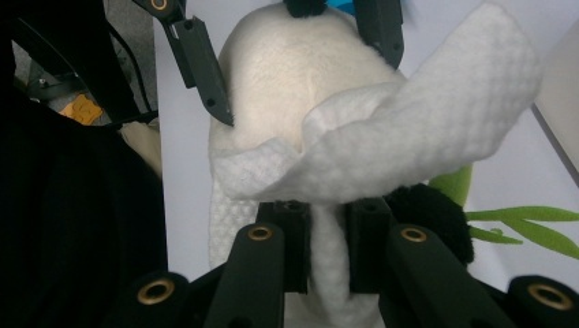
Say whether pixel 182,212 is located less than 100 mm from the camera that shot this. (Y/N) N
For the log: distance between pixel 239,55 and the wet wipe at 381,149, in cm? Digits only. 7.8
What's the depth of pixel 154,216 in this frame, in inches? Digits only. 13.6
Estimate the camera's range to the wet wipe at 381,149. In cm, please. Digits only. 6.8
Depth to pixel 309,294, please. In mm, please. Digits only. 85
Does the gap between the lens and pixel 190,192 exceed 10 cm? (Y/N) Y
